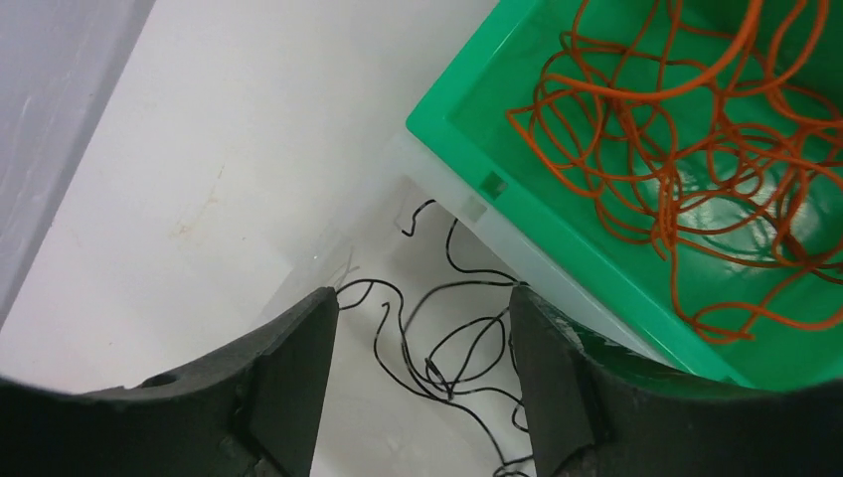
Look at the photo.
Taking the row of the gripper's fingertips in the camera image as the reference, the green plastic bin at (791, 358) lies below it.
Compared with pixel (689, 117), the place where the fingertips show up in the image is lower.
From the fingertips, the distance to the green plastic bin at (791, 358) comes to 15 centimetres.
